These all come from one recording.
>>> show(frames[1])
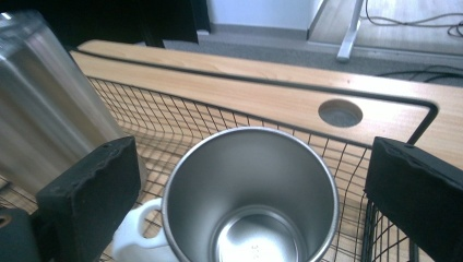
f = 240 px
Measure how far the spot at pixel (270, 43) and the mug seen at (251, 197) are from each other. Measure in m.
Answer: Around 1.690 m
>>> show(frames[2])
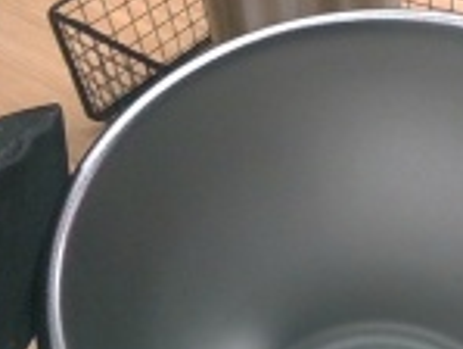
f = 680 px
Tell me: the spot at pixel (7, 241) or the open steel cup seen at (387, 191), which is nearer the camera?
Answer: The spot at pixel (7, 241)
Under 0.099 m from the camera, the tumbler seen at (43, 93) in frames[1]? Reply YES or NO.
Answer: NO
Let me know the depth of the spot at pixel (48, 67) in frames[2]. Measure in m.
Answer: Around 0.458 m
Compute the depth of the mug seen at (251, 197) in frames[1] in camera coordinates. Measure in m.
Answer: Around 0.126 m
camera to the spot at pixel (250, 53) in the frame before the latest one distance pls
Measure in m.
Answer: Around 1.609 m
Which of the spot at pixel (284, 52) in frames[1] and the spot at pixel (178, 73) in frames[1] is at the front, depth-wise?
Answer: The spot at pixel (178, 73) in frames[1]
